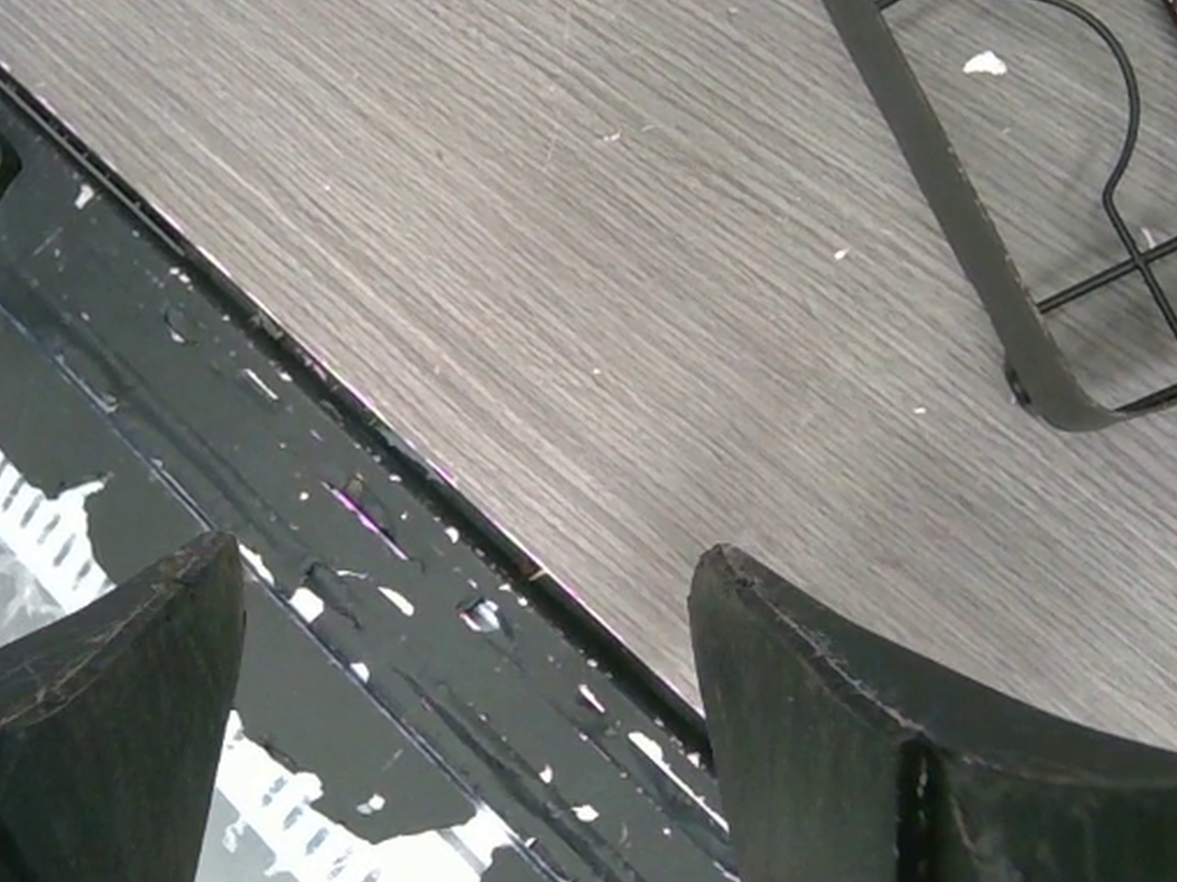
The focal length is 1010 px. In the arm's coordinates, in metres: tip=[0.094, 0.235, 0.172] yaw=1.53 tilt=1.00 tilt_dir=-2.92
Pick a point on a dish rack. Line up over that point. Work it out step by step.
Dish rack: pixel (1129, 268)
Going straight down, the gripper lands at: (670, 542)
Gap right in the image ≈ 0.117 m
Gap up in the image ≈ 0.068 m
Image right, in the arm's axes = (cos(yaw), sin(yaw)) = (cos(1.53), sin(1.53)) = (0.041, 0.999)
Image up, in the arm's axes = (-sin(yaw), cos(yaw)) = (-0.999, 0.041)
Move = gap right × image right + gap up × image up = 0.117 × (0.041, 0.999) + 0.068 × (-0.999, 0.041) = (-0.063, 0.120) m
Target = tip + move = (0.094, 0.235) + (-0.063, 0.120) = (0.031, 0.355) m
Length of the move = √((-0.063)² + 0.120²) = 0.136 m
Lined up already (within 0.02 m)? 0.136 ≥ 0.02, so no
